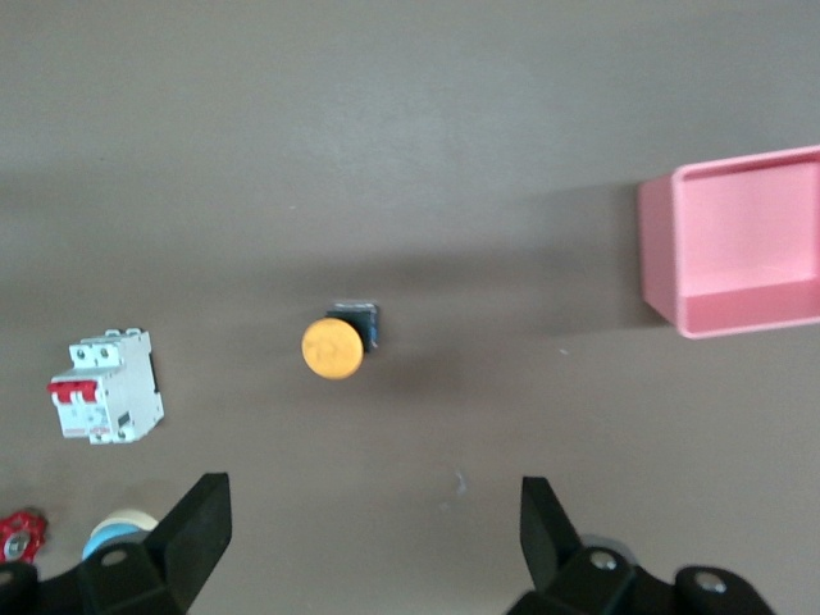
[request] If the pink box near (750,311) were picked up and set down at the yellow button near (336,347), which way would it have moved across the image: left or right?
[reply] left
[request] After the gripper moves 9 centimetres in its pointing direction, are the fingertips beyond the point level with the pink box near (750,311)? (Y/N)
[reply] N
[request] Say the robot moves its gripper 6 centimetres forward in the direction it's pointing. Would the fingertips end up past where they'd be level with the yellow button near (336,347)? (Y/N)
[reply] N
